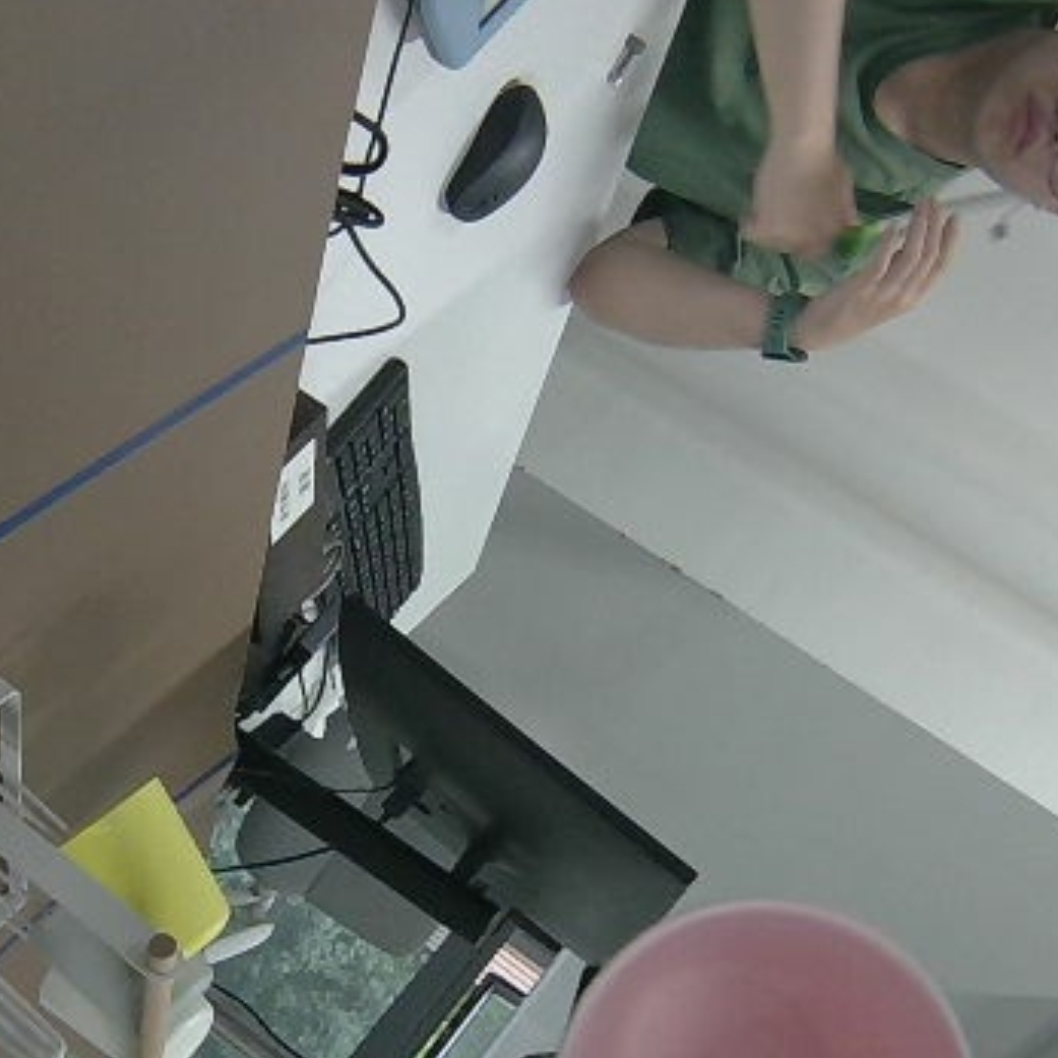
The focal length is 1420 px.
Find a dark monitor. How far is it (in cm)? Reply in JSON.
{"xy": [525, 830], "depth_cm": 111.2}
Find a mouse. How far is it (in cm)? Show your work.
Location: (504, 150)
Endpoints: (465, 221), (535, 97)
Apparent size = sqrt((535 - 465)**2 + (221 - 97)**2) = 142 px
Physical size ~ 10.2 cm
Depth = focal length * physical size / apparent size = 1420 * 10.2 / 142 = 102.0 cm
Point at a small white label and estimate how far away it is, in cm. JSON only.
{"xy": [303, 501], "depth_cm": 102.8}
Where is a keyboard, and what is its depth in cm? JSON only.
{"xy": [370, 443], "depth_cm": 120.4}
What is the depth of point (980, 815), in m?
2.295
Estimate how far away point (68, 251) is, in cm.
57.0
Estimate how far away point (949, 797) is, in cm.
231.0
